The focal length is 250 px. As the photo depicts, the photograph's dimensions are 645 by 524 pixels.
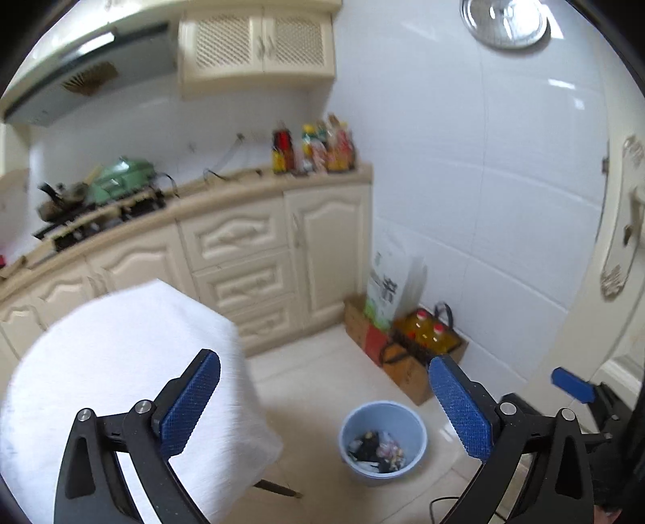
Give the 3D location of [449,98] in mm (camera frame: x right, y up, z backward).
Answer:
(412, 545, -603)

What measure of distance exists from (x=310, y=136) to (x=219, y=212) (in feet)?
1.922

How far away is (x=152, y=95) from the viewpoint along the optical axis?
83.4cm

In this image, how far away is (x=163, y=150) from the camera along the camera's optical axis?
39.21 inches

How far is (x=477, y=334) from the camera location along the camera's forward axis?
76.7cm

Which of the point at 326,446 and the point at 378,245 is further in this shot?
the point at 378,245

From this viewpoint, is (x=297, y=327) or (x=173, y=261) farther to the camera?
(x=297, y=327)

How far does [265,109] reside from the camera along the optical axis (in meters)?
1.130

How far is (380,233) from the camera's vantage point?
3.484ft

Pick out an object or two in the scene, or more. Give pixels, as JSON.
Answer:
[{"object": "blue bin", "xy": [382, 439]}, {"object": "white cloth", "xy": [121, 371]}]

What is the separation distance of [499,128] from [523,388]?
823mm

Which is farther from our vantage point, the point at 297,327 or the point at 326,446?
the point at 297,327

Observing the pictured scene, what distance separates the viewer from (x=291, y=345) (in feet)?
3.745

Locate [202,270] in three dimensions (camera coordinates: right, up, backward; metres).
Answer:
(-0.422, -0.010, -0.826)

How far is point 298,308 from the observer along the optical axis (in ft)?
3.497

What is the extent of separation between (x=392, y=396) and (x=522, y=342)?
52.9cm

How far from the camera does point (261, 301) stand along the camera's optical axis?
980 millimetres

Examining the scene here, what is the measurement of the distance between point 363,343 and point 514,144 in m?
1.000
